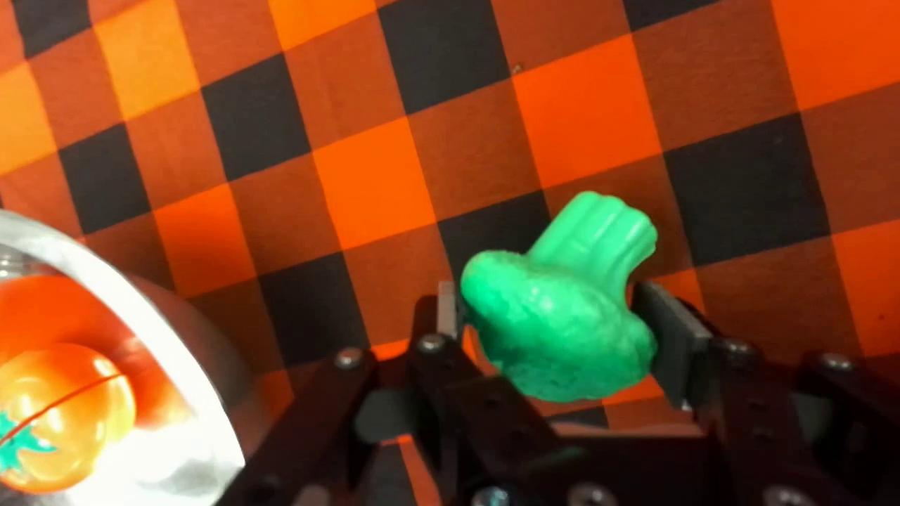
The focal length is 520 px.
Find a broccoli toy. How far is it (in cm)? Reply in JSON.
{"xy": [555, 323], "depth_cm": 13.1}
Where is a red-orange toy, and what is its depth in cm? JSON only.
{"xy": [69, 414], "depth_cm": 20.2}
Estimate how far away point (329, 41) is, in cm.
19.3
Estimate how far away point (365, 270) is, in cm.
20.2
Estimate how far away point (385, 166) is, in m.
0.194
